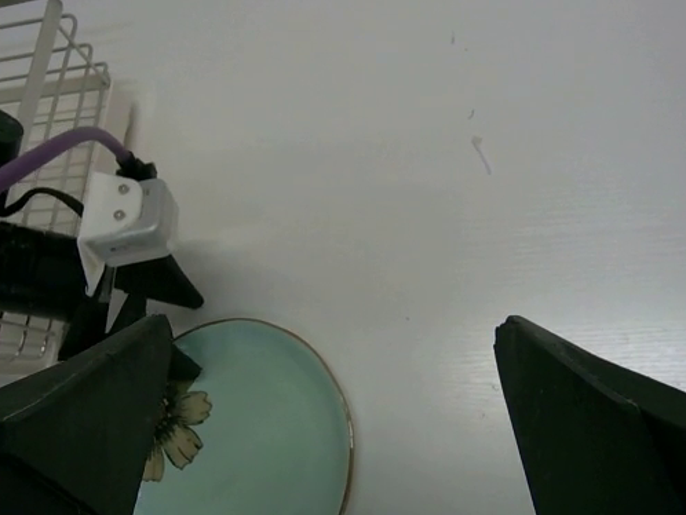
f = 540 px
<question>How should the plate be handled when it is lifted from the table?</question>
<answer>It should be gripped gently but securely by its rim and kept level, as it may be breakable.</answer>
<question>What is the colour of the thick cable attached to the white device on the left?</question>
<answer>The thick cable is purple.</answer>
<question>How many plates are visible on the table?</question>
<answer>There is one plate visible on the table.</answer>
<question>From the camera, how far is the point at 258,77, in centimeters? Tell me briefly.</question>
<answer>50.6 cm from the camera.</answer>
